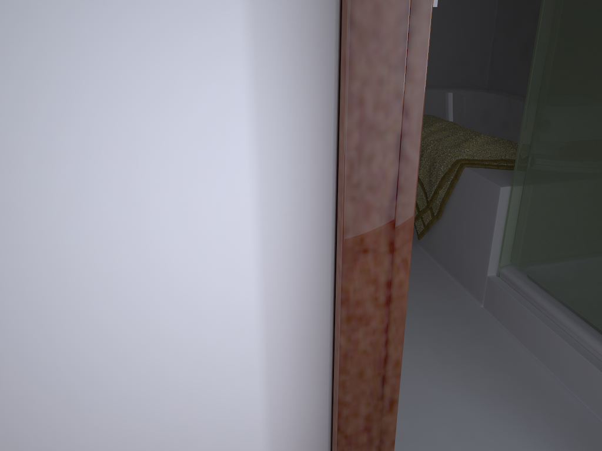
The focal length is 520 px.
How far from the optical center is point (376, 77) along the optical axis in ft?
1.54

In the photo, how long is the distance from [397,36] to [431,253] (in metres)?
1.83

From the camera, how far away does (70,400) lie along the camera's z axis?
59 centimetres

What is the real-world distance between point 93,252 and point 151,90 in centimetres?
17

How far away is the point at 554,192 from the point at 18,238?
145 cm

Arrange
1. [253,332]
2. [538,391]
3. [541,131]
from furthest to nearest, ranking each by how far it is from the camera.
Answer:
[541,131] > [538,391] > [253,332]

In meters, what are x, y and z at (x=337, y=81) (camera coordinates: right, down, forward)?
(0.04, -0.14, 0.52)

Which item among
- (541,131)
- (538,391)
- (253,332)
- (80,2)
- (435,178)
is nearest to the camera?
(80,2)

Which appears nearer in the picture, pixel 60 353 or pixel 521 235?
pixel 60 353

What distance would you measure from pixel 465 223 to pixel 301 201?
1.48 m

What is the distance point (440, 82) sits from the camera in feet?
11.1

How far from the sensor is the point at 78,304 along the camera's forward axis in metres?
0.54

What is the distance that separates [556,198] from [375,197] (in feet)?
3.96

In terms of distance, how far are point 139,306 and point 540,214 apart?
1381mm

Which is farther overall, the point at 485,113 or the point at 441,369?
the point at 485,113

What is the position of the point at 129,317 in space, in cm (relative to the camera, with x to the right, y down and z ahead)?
(-19, 10, 56)

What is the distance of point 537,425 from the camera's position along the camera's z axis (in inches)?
52.9

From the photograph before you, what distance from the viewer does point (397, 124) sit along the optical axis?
495mm

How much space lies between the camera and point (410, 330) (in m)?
1.73

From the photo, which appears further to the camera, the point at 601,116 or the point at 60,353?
the point at 601,116

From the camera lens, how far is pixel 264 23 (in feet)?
1.57

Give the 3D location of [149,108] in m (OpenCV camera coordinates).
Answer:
(-0.14, -0.11, 0.49)

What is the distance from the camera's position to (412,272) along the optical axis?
2.09 meters
